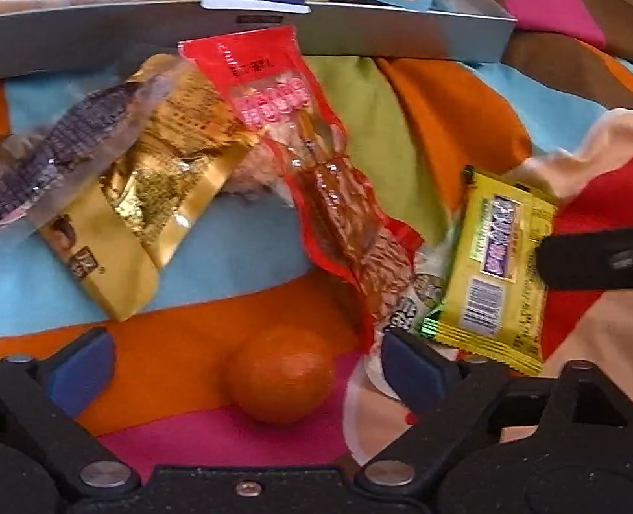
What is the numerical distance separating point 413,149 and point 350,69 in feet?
0.18

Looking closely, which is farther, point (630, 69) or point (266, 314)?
point (630, 69)

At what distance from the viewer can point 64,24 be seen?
176mm

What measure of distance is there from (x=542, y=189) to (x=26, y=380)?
0.26 meters

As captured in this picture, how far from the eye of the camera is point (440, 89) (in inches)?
10.58

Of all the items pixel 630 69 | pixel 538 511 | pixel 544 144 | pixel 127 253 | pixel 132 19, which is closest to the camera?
pixel 538 511

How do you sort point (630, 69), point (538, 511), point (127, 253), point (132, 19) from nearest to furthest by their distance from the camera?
point (538, 511)
point (127, 253)
point (132, 19)
point (630, 69)

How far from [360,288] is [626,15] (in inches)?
16.21

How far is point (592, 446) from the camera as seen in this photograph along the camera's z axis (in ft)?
0.21

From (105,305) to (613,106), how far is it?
318 millimetres

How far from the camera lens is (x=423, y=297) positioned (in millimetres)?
215

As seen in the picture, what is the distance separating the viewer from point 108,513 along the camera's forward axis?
0.05m

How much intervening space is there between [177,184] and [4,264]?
69 millimetres

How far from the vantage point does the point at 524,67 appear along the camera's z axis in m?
0.32

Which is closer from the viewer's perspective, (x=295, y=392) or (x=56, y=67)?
(x=295, y=392)

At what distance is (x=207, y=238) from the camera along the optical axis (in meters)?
0.19

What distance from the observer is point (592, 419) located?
8.3cm

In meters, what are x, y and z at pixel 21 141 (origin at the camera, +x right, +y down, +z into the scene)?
(-0.109, -0.042, 0.153)

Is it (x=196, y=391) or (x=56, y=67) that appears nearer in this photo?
(x=196, y=391)

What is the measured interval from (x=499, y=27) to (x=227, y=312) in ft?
0.82

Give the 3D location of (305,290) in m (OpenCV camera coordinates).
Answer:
(-0.005, 0.014, 0.201)

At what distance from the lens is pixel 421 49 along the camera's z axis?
0.27 metres

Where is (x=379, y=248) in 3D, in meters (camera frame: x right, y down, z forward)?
(0.027, -0.003, 0.205)
